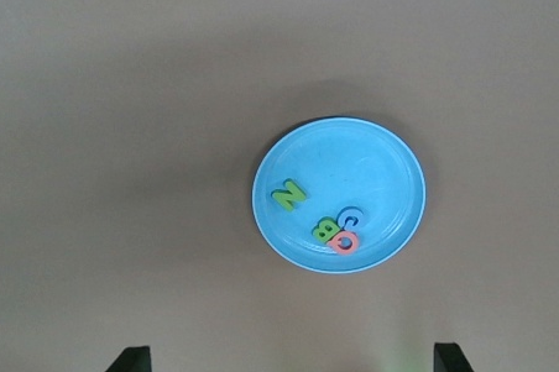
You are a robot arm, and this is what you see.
### Still short of the blue plate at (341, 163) after the jaws advance 0.5 m straight ahead?
A: No
B: Yes
A

### Sideways distance, fingertips to the blue plate?
A: right 0.035 m
B: left 0.035 m
A

### How far is the blue plate from the tool's pointing line, up or down, in the wrist camera image?
A: up 0.031 m
B: down 0.031 m
A

